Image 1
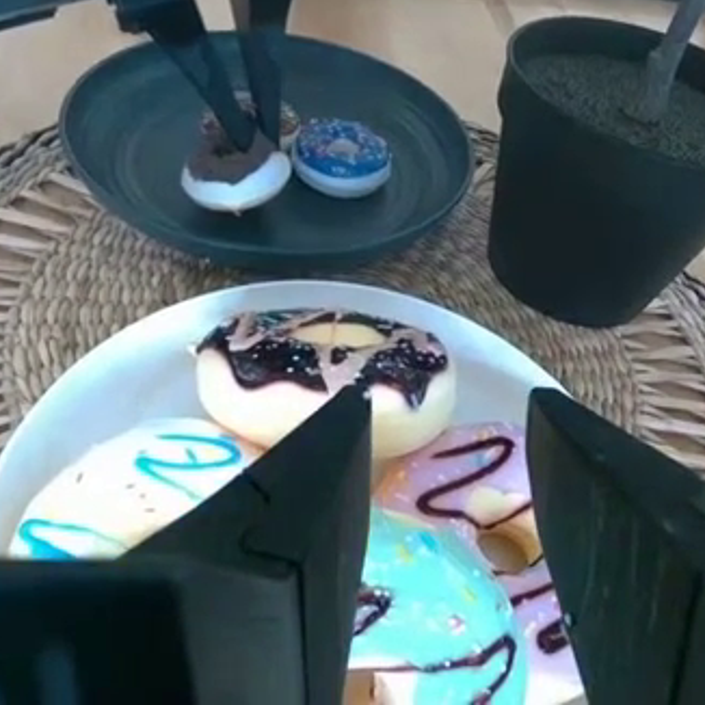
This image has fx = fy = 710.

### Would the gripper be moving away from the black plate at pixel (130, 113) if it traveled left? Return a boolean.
false

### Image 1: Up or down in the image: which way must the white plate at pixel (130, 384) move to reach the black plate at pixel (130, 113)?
up

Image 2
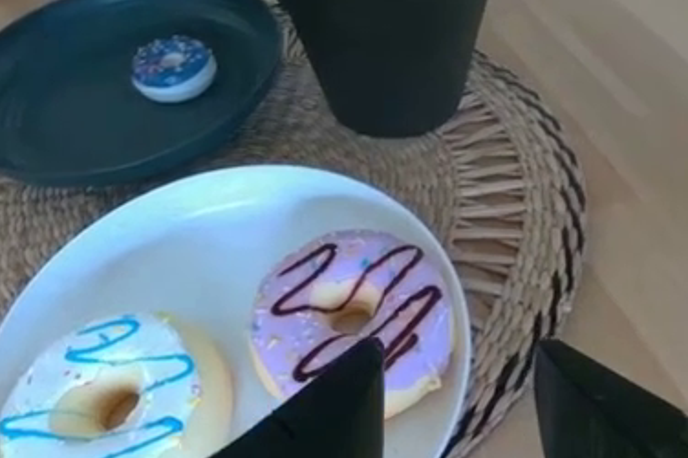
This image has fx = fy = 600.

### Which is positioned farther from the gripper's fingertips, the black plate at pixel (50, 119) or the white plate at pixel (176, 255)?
the black plate

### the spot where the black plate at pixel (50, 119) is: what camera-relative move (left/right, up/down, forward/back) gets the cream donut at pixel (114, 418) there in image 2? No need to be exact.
left: 10 cm, up: 15 cm, forward: 12 cm

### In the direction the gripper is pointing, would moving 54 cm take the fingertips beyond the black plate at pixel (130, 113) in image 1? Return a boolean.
true

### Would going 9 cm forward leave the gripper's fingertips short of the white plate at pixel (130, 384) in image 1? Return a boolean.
true

